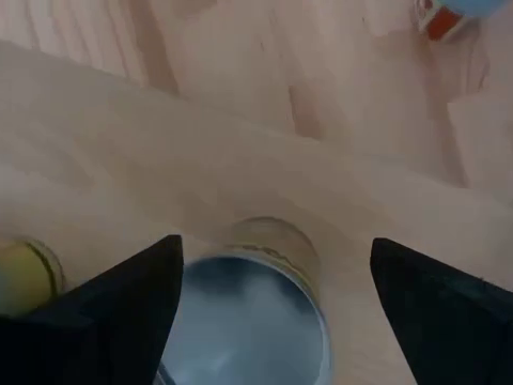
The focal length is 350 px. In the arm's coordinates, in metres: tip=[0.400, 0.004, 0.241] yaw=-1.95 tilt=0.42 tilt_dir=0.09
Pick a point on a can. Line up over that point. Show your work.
Can: pixel (246, 322)
Where the gripper would land: (303, 231)
Offset right in the image ~ -0.013 m
Offset up in the image ~ -0.022 m
Image right, in the arm's axes = (cos(yaw), sin(yaw)) = (cos(-1.95), sin(-1.95)) = (-0.370, -0.929)
Image up, in the arm's axes = (-sin(yaw), cos(yaw)) = (0.929, -0.370)
Move = offset right * image right + offset up * image up = -0.013 * (-0.370, -0.929) + (-0.022) * (0.929, -0.370) = (-0.016, 0.020) m
Target = tip + move = (0.400, 0.004) + (-0.016, 0.020) = (0.384, 0.024) m
Distance to move = sqrt((-0.016)**2 + 0.020**2) = 0.026 m
Lined up already (within 0.02 m)? 0.026 >= 0.02, so no
